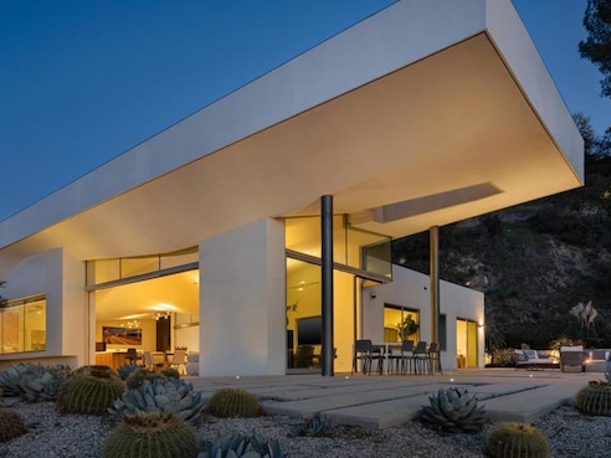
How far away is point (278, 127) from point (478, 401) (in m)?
6.04

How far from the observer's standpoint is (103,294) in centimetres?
1803

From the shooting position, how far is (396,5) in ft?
27.6

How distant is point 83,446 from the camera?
12.5ft

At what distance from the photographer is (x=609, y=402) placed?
525cm

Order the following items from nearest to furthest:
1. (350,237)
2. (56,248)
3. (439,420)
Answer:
(439,420) → (350,237) → (56,248)

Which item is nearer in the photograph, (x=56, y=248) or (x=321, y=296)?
(x=321, y=296)

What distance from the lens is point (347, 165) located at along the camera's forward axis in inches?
419

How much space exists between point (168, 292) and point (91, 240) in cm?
269

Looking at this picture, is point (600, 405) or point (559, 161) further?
point (559, 161)

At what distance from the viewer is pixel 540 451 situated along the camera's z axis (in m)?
3.64

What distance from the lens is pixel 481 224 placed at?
32997 mm

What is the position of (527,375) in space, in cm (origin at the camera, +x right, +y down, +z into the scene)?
(477, 315, 1255)

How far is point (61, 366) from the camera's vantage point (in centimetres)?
785

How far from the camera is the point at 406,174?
11186 mm

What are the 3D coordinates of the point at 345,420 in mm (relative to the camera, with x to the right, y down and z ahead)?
(297, 1400, 4334)

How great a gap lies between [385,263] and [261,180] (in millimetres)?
5686

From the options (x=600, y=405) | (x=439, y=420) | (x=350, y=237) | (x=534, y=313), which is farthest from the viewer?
(x=534, y=313)

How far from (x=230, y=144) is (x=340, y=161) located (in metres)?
2.04

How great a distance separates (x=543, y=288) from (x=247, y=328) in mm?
22496

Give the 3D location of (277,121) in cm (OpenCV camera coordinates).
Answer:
(-47, -182, 993)

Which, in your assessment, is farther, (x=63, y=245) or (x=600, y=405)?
(x=63, y=245)

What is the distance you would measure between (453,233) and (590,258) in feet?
23.8
